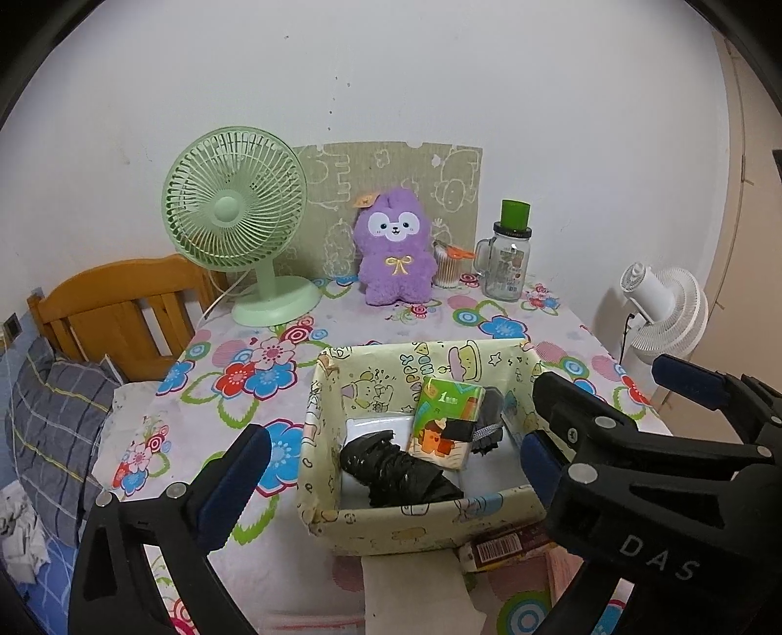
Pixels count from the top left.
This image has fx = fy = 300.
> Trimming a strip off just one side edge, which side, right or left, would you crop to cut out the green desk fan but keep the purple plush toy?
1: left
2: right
1
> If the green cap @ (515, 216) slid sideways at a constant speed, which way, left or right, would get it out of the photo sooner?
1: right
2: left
1
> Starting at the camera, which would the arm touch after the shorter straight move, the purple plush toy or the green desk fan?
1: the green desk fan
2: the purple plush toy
1
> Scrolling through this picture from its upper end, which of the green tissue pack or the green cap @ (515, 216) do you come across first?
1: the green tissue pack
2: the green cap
2
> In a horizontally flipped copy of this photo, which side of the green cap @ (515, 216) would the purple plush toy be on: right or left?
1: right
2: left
1
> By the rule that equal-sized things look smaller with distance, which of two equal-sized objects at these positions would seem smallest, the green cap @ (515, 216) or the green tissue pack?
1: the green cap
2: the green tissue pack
1
